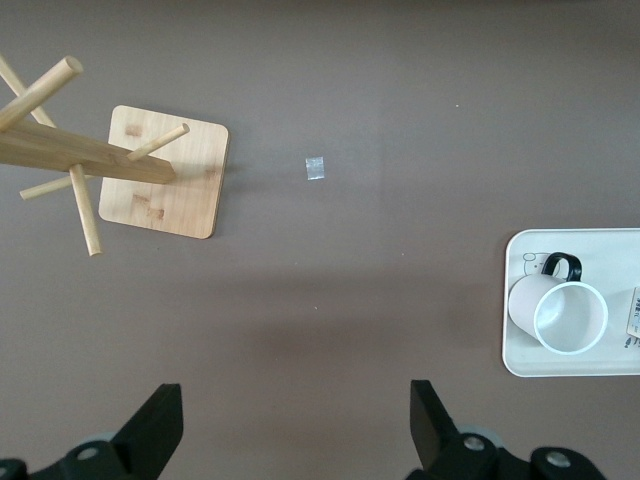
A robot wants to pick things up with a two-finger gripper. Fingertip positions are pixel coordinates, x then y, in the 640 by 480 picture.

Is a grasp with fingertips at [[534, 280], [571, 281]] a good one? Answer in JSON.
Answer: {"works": false, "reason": "finger_hits_object"}

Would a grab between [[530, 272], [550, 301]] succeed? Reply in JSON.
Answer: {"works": true}

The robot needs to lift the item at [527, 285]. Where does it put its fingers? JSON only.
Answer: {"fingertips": [[567, 303], [595, 276]]}

